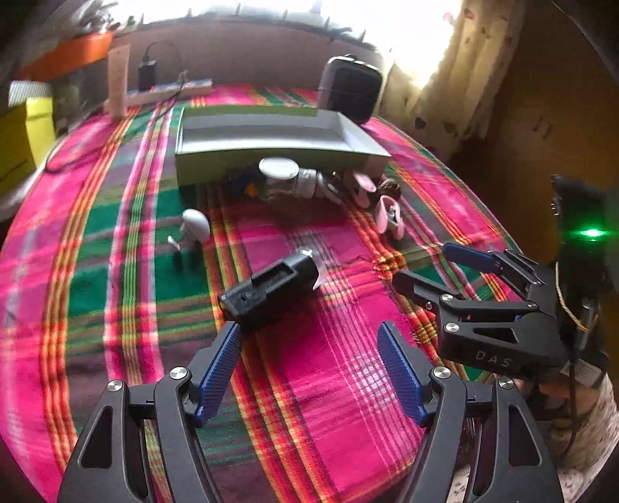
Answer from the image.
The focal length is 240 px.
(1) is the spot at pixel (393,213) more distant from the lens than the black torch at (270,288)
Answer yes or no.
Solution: yes
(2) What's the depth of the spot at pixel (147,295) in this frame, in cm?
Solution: 12.7 centimeters
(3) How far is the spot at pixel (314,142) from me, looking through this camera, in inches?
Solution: 12.0 inches
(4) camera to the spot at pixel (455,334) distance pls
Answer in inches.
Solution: 3.8 inches
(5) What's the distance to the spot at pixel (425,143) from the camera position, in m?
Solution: 0.799 meters
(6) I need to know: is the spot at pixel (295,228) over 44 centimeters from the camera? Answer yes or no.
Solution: no
